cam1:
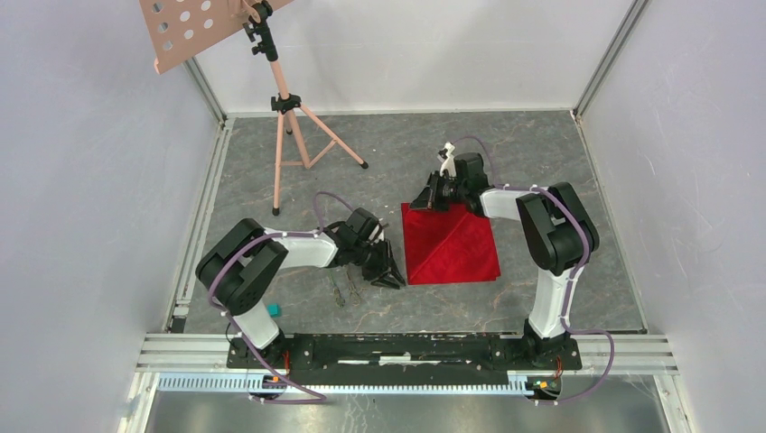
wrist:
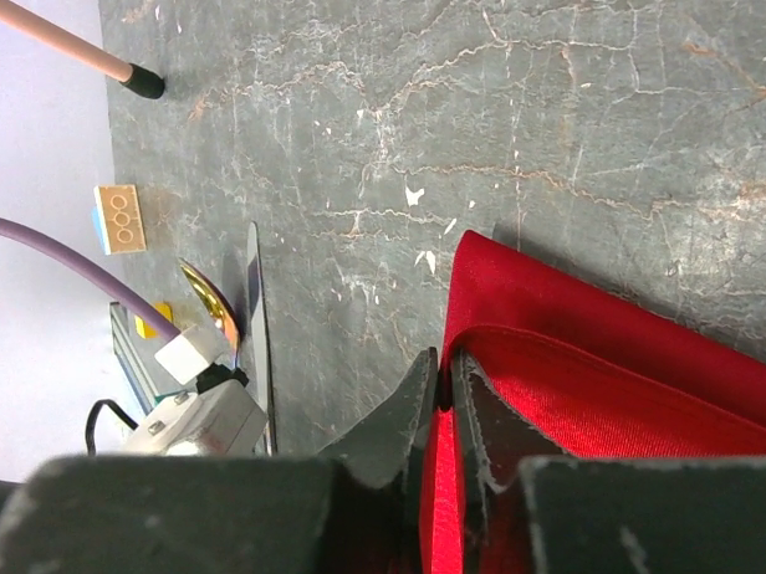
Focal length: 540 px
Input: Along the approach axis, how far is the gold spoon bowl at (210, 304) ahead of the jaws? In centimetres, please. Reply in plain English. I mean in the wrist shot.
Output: Approximately 13.9 cm.
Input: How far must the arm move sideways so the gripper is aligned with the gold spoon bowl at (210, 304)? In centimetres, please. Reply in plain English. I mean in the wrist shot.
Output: 15.7 cm left, approximately.
